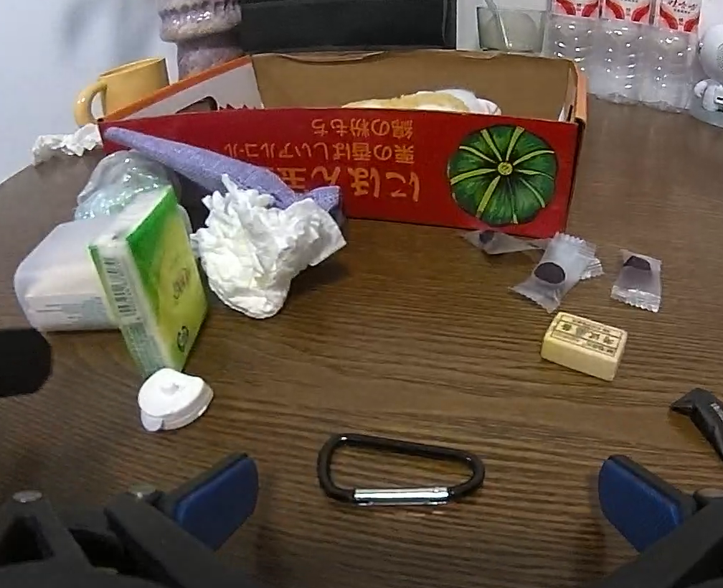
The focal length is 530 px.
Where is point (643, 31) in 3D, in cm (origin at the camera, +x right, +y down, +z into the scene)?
(32.3, -32.4, 51.9)

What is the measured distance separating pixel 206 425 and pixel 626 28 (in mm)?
617

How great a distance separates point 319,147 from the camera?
0.30 meters

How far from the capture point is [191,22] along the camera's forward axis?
0.61m

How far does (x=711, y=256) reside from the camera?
26.7cm

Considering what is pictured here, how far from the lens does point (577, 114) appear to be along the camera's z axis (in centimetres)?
25.6

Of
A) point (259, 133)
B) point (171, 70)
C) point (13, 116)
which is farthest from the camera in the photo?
point (13, 116)

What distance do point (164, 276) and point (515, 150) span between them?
0.597 ft

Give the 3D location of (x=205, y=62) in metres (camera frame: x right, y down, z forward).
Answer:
(-0.219, -0.314, 0.659)

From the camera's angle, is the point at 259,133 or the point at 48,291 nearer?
the point at 48,291

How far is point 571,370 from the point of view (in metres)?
0.20

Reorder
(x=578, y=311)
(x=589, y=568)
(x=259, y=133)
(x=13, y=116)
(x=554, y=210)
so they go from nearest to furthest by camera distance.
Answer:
(x=589, y=568)
(x=578, y=311)
(x=554, y=210)
(x=259, y=133)
(x=13, y=116)

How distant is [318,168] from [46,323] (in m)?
0.18

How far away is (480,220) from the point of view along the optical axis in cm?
29.6

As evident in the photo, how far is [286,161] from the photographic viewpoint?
0.32m

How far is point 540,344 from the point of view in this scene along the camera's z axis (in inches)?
8.50

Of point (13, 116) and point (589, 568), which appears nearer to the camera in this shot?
point (589, 568)

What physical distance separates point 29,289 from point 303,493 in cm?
18.2

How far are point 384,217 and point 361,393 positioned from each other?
0.14 meters

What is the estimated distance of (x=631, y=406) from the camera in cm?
18.1

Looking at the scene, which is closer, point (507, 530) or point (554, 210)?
point (507, 530)

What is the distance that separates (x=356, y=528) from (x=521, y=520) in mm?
51

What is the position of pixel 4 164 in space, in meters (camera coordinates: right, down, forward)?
(-0.849, -0.315, 1.027)
